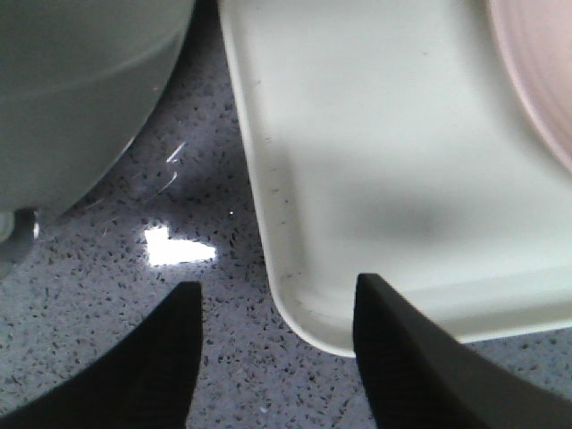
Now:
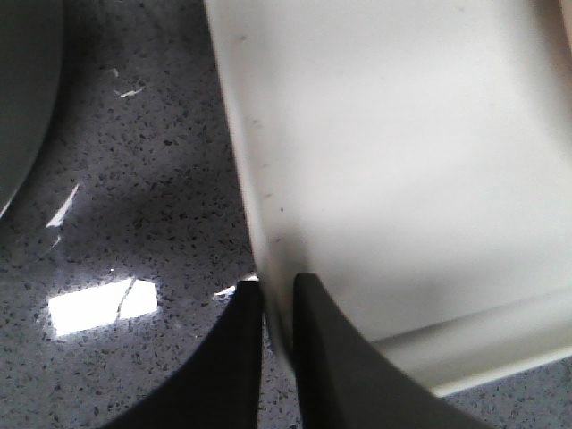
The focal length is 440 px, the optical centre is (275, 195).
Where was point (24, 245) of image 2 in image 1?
[143, 176]
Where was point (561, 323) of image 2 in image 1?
out of view
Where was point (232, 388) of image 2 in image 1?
on the gripper
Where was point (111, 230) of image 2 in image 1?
[234, 168]
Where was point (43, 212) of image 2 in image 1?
[164, 141]
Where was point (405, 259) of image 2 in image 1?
out of view
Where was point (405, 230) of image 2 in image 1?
out of view
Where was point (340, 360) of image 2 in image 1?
on the gripper
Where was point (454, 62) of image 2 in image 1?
out of view
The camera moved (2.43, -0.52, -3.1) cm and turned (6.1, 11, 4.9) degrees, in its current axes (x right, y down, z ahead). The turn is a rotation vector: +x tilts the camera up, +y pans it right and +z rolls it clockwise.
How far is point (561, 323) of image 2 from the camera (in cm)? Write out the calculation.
Match in image 1: out of view, so can't triangulate
Estimated depth ≈ 14.4 cm
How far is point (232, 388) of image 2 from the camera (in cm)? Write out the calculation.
Match in image 1: it moves with the camera, so can't triangulate
Estimated depth ≈ 6.8 cm
